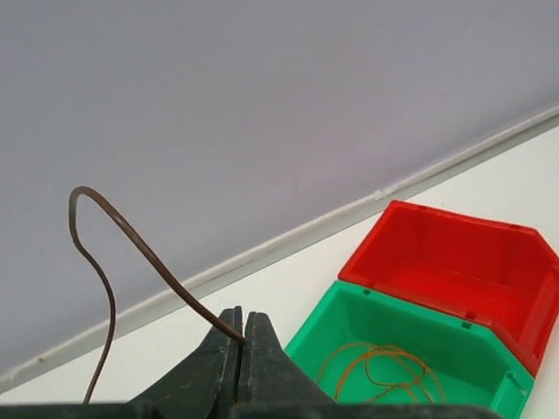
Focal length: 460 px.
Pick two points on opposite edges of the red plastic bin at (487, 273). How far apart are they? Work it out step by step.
True size: about 17.9 cm
Edges: (375, 224), (557, 314)
Size in the image = sqrt((557 - 375)^2 + (314 - 224)^2) = 203 px
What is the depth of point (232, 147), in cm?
51.7
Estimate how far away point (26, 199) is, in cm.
46.9
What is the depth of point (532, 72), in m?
0.60
